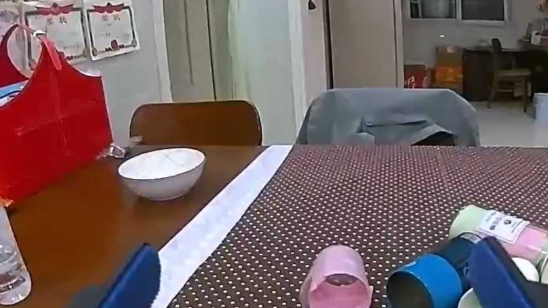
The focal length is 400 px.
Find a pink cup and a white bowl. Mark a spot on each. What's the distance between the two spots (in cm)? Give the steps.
Pink cup: pixel (336, 290), depth ≈ 37.9 cm
White bowl: pixel (158, 180), depth ≈ 65.5 cm
Gap in the image plane ≈ 29.8 cm
Depth gap = 65.5 - 37.9 = 27.6 cm
Total distance = √(gap in the image plane² + depth gap²) = √(29.8² + 27.6²) = 40.6 cm
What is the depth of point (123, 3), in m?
1.341
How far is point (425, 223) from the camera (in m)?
0.561
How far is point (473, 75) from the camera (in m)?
4.481
